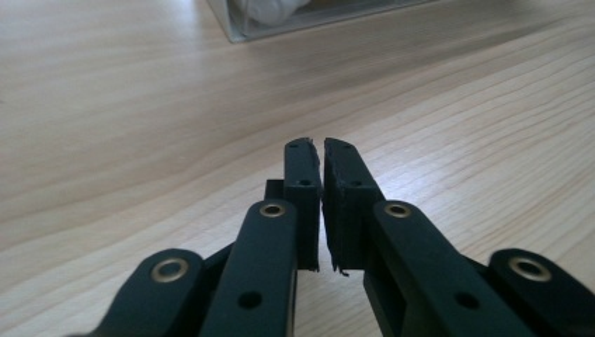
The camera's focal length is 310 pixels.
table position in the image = (126, 106)
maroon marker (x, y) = not in this picture
